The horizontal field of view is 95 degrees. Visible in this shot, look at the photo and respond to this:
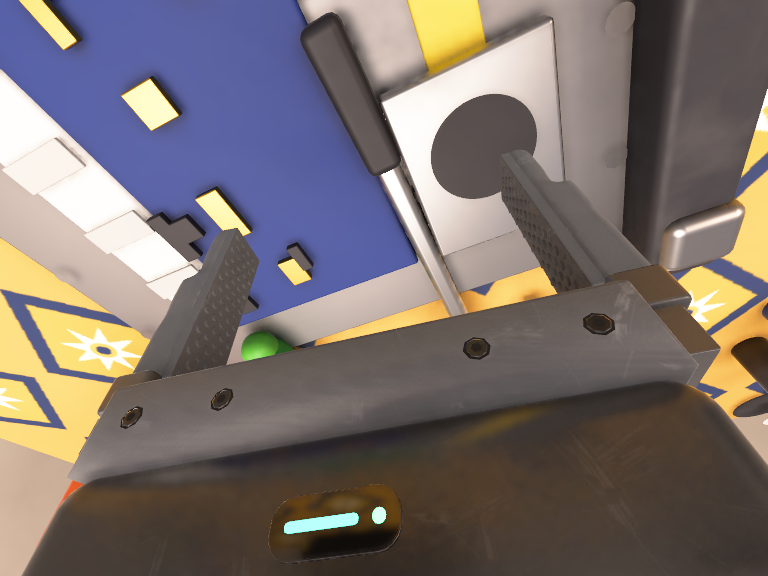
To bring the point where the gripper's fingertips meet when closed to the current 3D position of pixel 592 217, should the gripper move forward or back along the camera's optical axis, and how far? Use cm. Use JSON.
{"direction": "back", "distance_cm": 5.4}

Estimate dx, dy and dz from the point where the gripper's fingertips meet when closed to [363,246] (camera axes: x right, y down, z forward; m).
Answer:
(-0.010, -0.002, 0.138)

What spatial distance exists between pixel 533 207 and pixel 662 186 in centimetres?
18.7

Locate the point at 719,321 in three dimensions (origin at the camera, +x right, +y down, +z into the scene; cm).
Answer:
(40.4, 4.0, 42.6)

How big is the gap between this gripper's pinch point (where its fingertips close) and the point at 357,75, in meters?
0.10

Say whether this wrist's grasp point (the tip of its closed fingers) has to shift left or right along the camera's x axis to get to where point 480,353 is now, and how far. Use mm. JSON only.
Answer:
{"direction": "right", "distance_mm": 24}

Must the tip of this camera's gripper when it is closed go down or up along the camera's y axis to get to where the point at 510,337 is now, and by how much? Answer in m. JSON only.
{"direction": "down", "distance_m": 0.041}

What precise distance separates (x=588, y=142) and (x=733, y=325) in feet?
1.21

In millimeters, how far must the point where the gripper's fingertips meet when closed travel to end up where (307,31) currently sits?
109

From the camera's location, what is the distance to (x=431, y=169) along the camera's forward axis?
0.24m

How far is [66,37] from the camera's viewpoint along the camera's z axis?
0.592 feet

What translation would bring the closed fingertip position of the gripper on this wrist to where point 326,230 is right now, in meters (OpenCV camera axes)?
(-0.038, -0.013, 0.126)

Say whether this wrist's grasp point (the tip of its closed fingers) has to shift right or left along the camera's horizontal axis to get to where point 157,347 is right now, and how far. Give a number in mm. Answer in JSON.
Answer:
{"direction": "left", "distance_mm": 62}

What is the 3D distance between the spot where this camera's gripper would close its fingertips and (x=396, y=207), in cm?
11.1

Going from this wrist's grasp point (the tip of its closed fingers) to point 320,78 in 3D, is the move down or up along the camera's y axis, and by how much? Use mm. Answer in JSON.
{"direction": "up", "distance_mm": 84}

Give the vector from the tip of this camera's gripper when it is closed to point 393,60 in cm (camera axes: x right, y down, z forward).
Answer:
(1.2, -10.1, 5.7)

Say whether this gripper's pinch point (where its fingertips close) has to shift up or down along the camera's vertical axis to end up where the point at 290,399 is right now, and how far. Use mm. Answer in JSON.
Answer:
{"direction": "down", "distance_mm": 53}

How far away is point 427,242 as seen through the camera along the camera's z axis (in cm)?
28.0

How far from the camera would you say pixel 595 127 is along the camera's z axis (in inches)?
9.49

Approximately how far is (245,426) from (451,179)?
21.5 centimetres
